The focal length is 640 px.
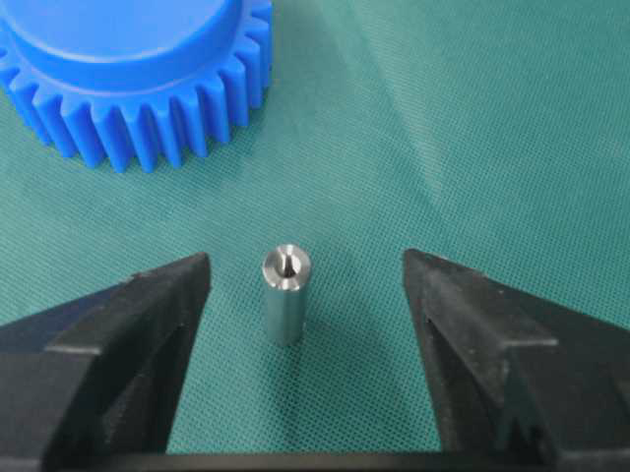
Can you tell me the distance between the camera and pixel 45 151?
200 millimetres

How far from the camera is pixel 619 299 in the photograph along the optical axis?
187mm

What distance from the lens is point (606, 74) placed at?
22.5cm

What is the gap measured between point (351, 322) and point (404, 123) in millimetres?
72

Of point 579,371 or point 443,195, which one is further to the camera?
point 443,195

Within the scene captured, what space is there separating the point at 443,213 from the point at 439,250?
13 millimetres

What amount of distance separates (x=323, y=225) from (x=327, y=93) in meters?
0.049

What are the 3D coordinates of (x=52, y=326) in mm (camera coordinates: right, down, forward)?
(-38, 12, 95)

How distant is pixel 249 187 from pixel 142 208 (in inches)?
1.31

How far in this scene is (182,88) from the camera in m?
0.171

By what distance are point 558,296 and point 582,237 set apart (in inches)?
0.88

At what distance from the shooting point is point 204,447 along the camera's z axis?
0.539ft

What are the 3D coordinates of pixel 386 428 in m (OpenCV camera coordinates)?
(0.020, 0.048, 0.168)

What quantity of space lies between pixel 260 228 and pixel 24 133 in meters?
0.082

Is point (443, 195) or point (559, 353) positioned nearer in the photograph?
point (559, 353)

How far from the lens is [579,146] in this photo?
0.691ft

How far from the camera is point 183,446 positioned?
0.539 feet

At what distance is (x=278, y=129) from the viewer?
0.685 feet

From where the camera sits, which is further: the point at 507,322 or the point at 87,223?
the point at 87,223

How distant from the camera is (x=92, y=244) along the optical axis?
189mm

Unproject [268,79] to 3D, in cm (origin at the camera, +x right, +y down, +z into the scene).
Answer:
(-1.3, -5.2, 19.9)
